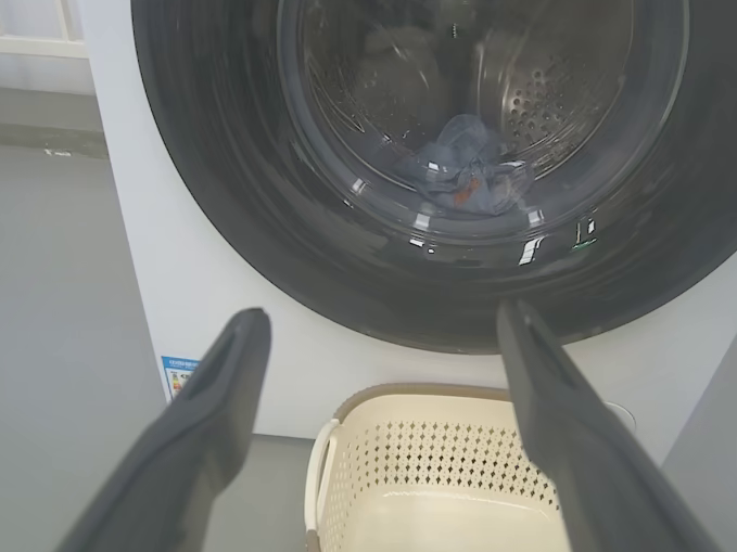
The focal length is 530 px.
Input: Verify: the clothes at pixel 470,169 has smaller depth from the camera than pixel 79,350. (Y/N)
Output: Y
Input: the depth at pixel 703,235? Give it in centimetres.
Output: approx. 39.5 cm
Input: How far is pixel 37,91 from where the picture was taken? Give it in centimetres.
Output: approx. 129.3 cm
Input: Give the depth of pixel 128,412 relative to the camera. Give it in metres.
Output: approx. 0.694 m
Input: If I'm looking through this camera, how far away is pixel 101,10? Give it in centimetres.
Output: approx. 43.2 cm
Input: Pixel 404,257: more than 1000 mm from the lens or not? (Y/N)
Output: N
